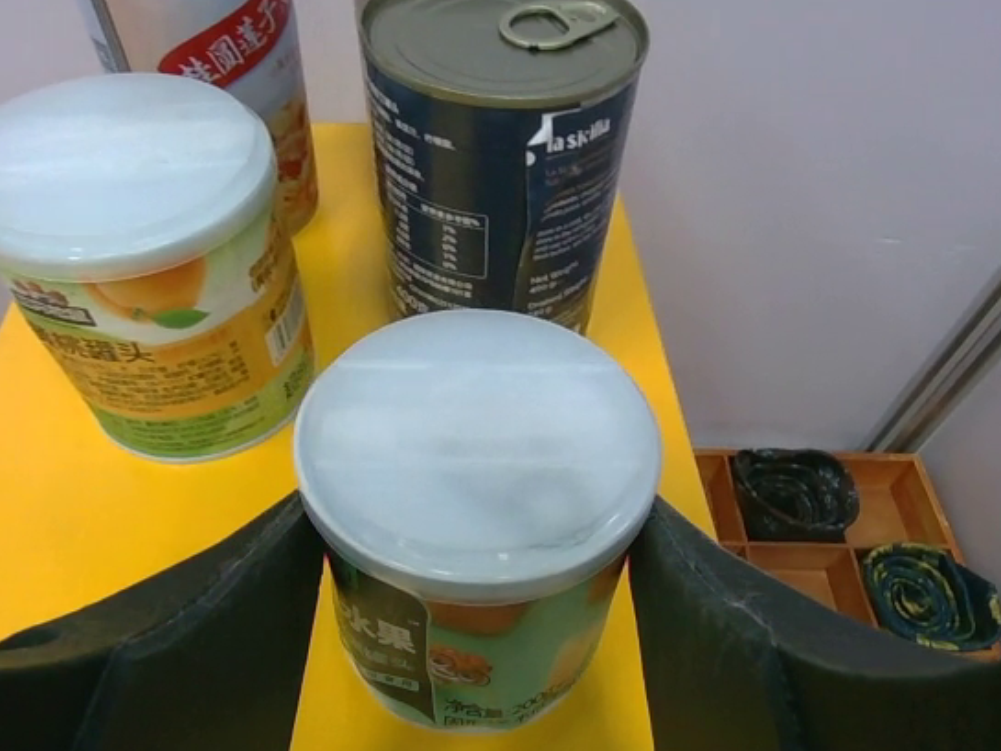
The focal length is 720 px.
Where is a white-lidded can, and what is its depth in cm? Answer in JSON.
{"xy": [480, 448], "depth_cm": 12.2}
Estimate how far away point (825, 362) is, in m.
0.586
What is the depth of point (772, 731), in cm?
6.8
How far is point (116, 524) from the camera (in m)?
0.209
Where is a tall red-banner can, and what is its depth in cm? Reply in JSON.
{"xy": [226, 33], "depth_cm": 21.9}
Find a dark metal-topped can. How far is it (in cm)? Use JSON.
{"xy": [500, 79], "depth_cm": 17.0}
